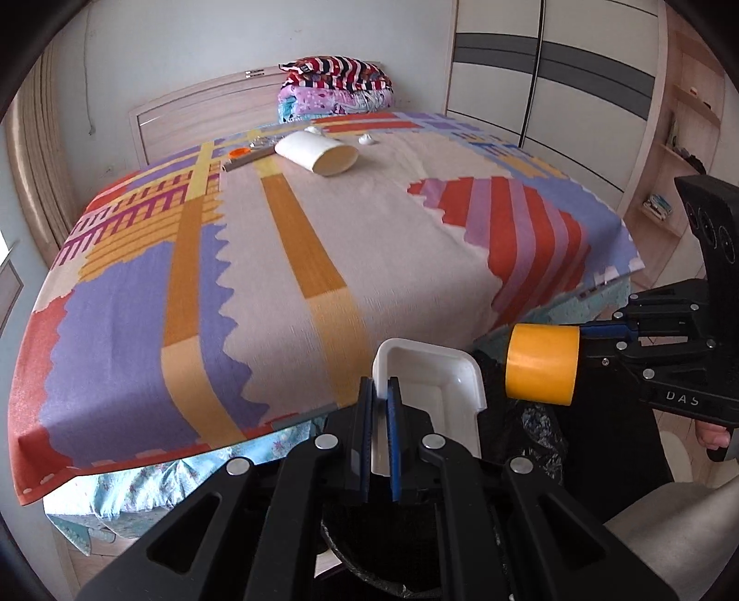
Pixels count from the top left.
At which pixel can you see a colourful patterned cover, and how far away, in centimeters? -> (277, 259), 17.7 cm
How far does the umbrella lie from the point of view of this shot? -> I can't tell, because I don't see any umbrella.
Give a pixel on a white plastic tray, and its distance along the optical axis in centimeters. -> (444, 379), 14.6 cm
